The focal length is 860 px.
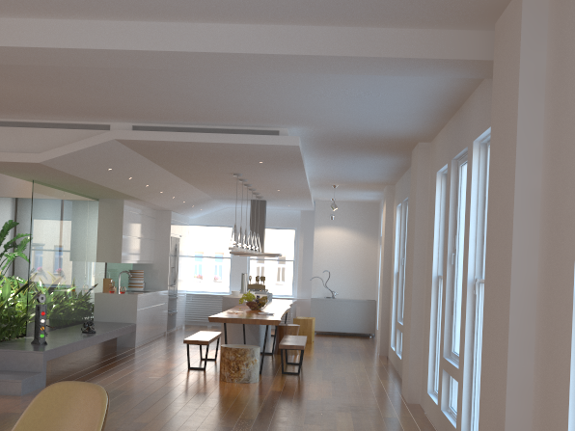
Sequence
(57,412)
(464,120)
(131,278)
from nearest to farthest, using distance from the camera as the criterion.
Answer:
(57,412) < (464,120) < (131,278)

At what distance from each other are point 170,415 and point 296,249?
35.2ft

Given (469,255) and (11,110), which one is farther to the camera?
(11,110)

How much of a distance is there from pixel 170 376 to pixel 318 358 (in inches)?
130

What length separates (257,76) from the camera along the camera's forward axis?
6.12 m

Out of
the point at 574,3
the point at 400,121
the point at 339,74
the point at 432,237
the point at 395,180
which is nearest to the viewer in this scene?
the point at 574,3

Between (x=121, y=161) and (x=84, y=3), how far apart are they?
15.7 ft

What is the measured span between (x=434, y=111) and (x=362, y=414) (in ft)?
9.55

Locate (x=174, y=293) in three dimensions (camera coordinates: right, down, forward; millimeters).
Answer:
(-2144, 1478, 16088)

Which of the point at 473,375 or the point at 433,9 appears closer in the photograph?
the point at 433,9

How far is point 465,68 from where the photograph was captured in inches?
209

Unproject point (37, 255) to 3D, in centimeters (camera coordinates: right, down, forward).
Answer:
(-309, 50, 1049)

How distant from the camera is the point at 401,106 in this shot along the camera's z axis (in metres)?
7.02

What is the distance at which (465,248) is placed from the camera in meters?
6.35

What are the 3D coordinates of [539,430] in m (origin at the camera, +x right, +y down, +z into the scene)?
(1.17, 1.00, 3.95)

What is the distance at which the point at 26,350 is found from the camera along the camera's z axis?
8767 mm

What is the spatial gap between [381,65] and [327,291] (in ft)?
40.9

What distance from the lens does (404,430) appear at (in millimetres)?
7292

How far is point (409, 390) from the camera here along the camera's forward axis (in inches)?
346

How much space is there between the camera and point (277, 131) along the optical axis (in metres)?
8.43

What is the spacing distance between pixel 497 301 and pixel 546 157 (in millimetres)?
814

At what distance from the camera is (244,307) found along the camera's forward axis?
12925 millimetres

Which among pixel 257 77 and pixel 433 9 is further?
pixel 257 77
